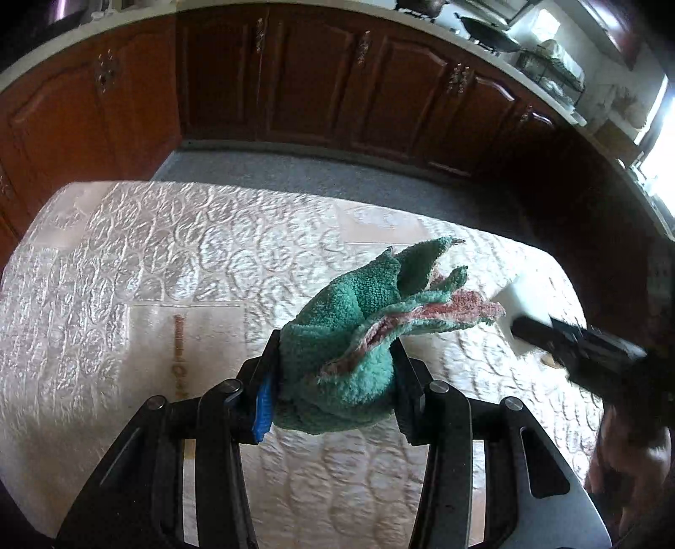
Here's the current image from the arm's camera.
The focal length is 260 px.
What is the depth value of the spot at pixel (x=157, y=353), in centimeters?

about 15.4 cm

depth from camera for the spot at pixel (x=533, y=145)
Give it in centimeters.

about 98.5 cm

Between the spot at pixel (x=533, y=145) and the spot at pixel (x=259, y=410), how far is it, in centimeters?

about 164.1 cm

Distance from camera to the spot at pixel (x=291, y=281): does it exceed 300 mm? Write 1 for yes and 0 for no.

0

